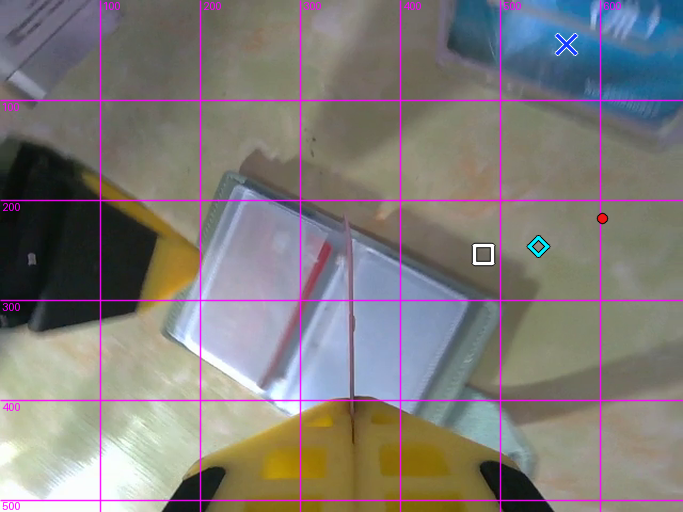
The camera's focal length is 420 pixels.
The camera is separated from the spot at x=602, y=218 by 174 mm.
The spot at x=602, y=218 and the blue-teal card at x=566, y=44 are 71 mm apart.
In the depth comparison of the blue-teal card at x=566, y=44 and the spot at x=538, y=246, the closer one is the blue-teal card at x=566, y=44.
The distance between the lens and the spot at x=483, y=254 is 190 mm.
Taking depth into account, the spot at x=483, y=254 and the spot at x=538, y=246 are 23 mm apart.
